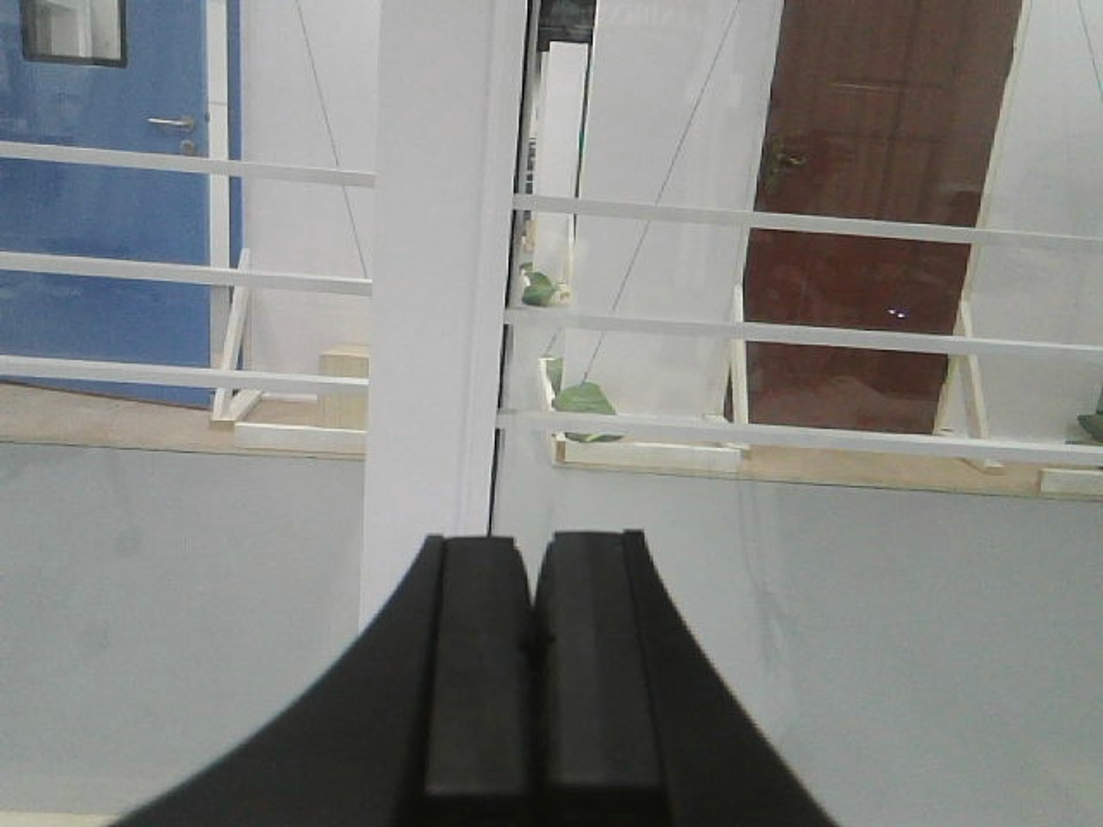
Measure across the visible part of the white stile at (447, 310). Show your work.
Physical span ≈ 7.2 cm
Opposite edges: (373, 307), (503, 313)
Span in the image = sqrt((503 - 373)^2 + (313 - 307)^2) = 130 px
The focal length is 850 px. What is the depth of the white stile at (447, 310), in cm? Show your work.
Distance from the camera = focal length * physical span / span in the image = 850 * 7.2 / 130 = 47.1 cm
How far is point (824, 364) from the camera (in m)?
0.538
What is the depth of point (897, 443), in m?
0.549
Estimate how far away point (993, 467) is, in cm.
54.6
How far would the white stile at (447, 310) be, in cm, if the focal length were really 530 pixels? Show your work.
Distance from the camera = focal length * physical span / span in the image = 530 * 7.2 / 130 = 29.4 cm
